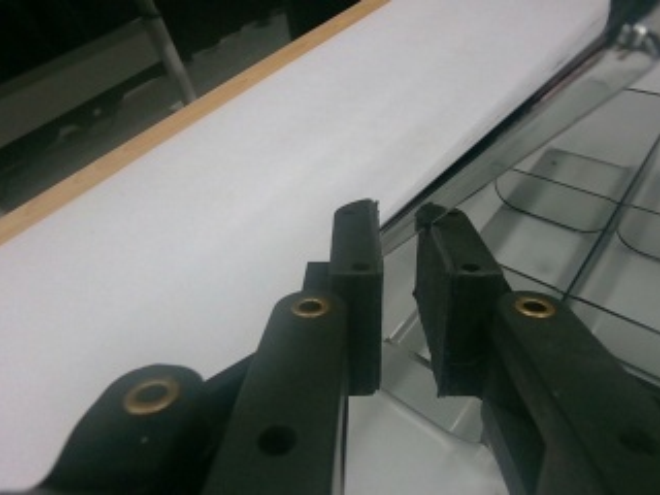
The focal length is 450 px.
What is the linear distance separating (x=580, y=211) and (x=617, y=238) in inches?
0.93

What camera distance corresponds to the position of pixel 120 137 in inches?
70.57

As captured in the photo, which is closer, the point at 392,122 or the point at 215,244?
the point at 215,244

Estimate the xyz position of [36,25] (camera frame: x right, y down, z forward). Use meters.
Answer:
(-0.917, -0.696, 1.478)

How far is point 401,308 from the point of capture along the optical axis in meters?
0.199

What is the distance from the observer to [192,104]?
0.440m

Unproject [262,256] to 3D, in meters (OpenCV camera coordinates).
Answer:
(-0.035, 0.005, 0.245)

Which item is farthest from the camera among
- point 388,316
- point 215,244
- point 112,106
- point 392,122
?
point 112,106

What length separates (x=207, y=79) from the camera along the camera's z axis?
6.213ft

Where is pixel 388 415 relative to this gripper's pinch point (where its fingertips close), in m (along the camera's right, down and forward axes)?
(0.003, 0.062, 0.059)

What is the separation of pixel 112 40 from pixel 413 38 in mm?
1580

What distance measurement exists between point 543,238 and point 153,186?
249 mm

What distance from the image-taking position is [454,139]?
28.5 centimetres

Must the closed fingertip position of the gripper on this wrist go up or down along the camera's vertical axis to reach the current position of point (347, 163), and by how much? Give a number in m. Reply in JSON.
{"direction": "up", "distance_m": 0.056}

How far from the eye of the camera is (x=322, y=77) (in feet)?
1.254

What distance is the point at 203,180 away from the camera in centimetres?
30.8

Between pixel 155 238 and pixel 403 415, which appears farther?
pixel 155 238

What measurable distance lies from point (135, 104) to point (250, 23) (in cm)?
60.6

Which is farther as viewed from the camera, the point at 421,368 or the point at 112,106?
the point at 112,106

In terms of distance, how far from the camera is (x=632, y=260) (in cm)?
19.0

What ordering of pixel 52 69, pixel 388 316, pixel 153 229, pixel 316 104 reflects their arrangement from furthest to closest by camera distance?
pixel 52 69 → pixel 316 104 → pixel 153 229 → pixel 388 316

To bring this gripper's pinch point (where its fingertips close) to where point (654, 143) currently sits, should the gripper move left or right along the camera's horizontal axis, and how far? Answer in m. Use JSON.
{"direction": "right", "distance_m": 0.142}

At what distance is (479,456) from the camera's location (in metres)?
0.152

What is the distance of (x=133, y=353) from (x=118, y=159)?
23.1 centimetres

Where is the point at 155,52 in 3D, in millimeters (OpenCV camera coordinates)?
(-659, -742, 1758)

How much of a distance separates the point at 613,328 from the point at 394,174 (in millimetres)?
147

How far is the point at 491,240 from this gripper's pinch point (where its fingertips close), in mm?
121
